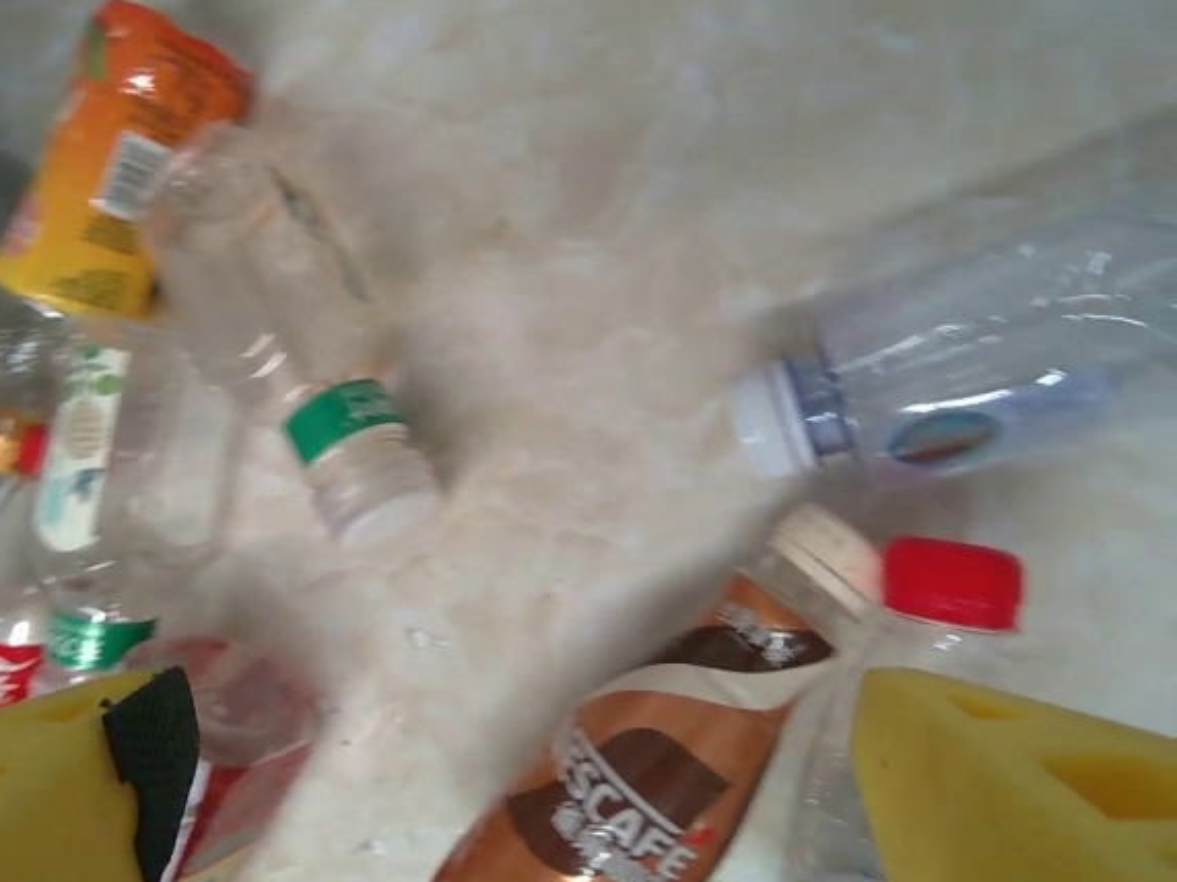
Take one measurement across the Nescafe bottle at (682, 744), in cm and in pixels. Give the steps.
Physical size ≈ 4.6 cm
Opposite edges: (612, 683), (749, 802)
Size in the image = √((749 − 612)² + (802 − 683)²) = 181 px
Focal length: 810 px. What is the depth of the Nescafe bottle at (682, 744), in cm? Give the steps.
Depth = focal length × physical size / size in the image = 810 × 4.6 / 181 = 20.6 cm
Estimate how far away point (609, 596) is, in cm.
27.2
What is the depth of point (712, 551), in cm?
26.1
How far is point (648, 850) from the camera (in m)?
0.205
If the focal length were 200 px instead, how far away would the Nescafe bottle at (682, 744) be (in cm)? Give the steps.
Depth = focal length × physical size / size in the image = 200 × 4.6 / 181 = 5.1 cm
